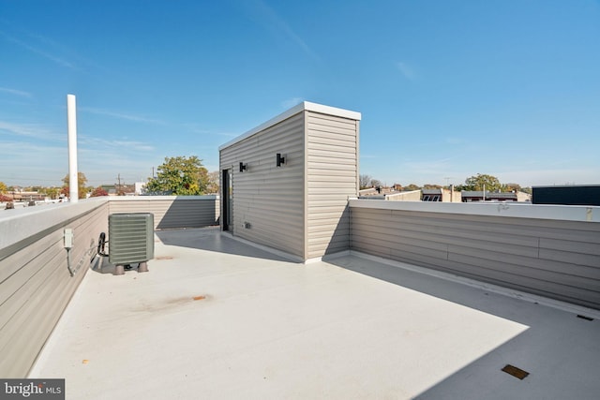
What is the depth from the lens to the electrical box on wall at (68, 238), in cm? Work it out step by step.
Edge pixels: (68, 228), (68, 249)
Actual size across the view ≈ 20.1 cm
Apparent size = 249 - 228 = 21 px
Focal length ≈ 260 px
Depth = focal length · actual size / apparent size = 260 · 20.1 / 21 = 248.9 cm
